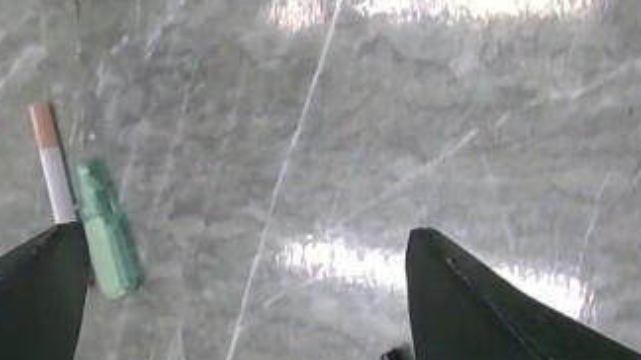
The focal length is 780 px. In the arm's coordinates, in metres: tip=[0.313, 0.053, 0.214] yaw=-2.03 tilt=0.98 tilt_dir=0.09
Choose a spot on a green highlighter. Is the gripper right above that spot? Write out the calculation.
Green highlighter: at (111, 250)
Going straight down, the gripper lands at: (575, 157)
Gap right in the image ≈ -0.259 m
Gap up in the image ≈ -0.071 m
Image right, in the arm's axes = (cos(yaw), sin(yaw)) = (cos(-2.03), sin(-2.03)) = (-0.443, -0.896)
Image up, in the arm's axes = (-sin(yaw), cos(yaw)) = (0.896, -0.443)
Move = gap right * image right + gap up * image up = -0.259 * (-0.443, -0.896) + (-0.071) * (0.896, -0.443) = (0.051, 0.264) m
Goal = tip + move = (0.313, 0.053) + (0.051, 0.264) = (0.364, 0.317) m
Length of the move = sqrt(0.051^2 + 0.264^2) = 0.269 m
Lined up (within 0.02 m)? 0.269 >= 0.02, so no
